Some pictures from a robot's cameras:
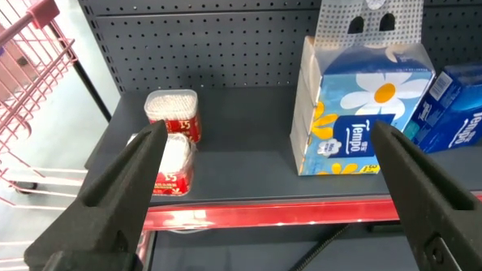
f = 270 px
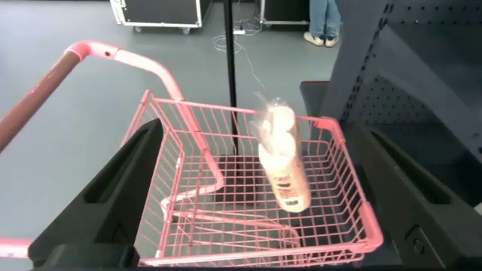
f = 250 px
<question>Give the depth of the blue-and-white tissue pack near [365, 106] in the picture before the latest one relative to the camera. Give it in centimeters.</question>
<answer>Depth: 33.5 centimeters.</answer>
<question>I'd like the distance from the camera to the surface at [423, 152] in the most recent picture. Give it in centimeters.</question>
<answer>Roughly 72.4 centimeters.</answer>
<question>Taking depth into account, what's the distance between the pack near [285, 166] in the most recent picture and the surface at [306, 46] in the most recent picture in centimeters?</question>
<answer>Estimated: 211.7 centimeters.</answer>
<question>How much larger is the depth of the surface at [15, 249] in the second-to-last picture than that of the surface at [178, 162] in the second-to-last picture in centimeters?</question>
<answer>by 48.1 centimeters</answer>
